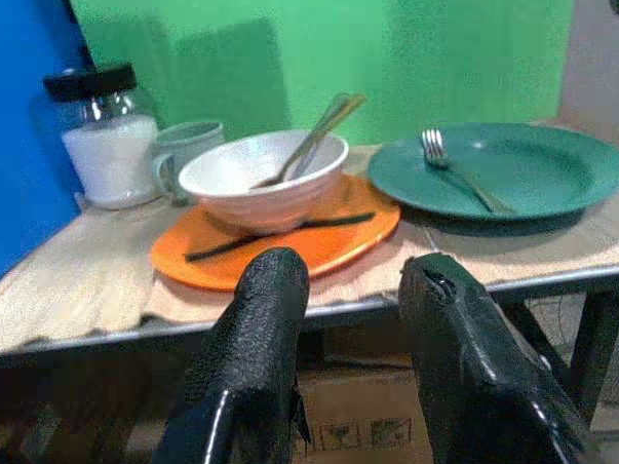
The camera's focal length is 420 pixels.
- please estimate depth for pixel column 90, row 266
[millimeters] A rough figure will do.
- Depth: 398mm.
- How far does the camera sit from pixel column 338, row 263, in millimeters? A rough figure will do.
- Looks like 321mm.
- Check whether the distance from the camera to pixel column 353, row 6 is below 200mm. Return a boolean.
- False
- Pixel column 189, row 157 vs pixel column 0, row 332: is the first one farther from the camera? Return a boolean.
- True
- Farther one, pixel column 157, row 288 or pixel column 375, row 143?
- Pixel column 375, row 143 lies farther out.
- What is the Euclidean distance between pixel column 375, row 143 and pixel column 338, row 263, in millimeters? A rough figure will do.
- My estimate is 310mm.
